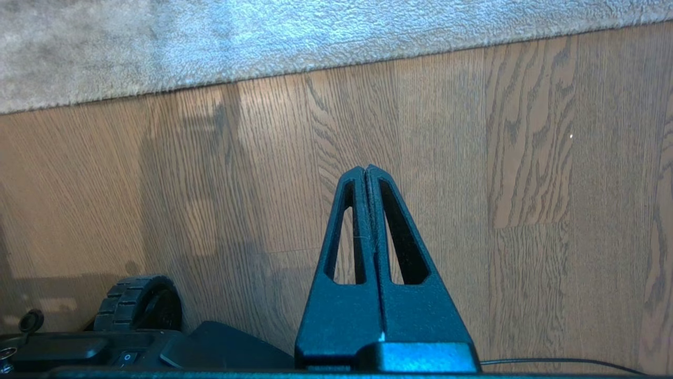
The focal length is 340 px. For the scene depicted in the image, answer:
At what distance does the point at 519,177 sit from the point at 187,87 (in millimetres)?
504

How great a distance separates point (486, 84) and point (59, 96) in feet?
2.004

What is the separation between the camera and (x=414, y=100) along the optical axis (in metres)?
0.482

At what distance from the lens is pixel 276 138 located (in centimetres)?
50.4

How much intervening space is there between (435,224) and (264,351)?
33.3 centimetres

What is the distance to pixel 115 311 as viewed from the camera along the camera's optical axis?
1.498 ft

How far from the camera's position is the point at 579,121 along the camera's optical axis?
0.483 m

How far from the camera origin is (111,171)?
20.68 inches

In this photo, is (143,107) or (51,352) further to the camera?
(143,107)

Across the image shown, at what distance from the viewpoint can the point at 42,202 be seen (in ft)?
1.780

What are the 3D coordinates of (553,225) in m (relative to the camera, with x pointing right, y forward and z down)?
(0.334, 0.524, 0.047)

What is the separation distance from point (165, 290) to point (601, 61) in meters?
0.717

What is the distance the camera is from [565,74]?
46.5cm

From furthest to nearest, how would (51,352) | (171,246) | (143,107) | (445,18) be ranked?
(171,246), (143,107), (445,18), (51,352)

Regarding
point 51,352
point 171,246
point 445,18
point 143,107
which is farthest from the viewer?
point 171,246

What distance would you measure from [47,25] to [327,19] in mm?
384

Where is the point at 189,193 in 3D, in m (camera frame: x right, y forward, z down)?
(-0.234, 0.531, -0.001)

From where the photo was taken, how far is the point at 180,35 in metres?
0.463

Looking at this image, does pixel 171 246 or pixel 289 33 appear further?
pixel 171 246

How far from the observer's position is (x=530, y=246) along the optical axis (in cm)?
53.3

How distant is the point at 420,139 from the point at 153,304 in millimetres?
458

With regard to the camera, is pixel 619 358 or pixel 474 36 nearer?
pixel 474 36

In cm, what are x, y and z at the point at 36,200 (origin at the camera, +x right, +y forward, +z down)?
(-48.4, 54.2, 1.0)
